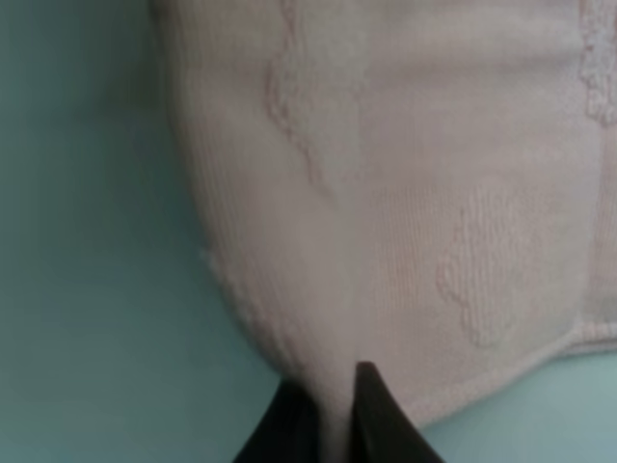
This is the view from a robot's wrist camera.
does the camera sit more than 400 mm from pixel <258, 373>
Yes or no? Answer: no
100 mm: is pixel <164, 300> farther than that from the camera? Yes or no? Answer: yes
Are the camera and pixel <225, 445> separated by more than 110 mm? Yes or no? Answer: yes
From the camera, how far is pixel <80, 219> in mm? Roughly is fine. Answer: 153
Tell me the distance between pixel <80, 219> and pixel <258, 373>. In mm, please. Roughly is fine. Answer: 66
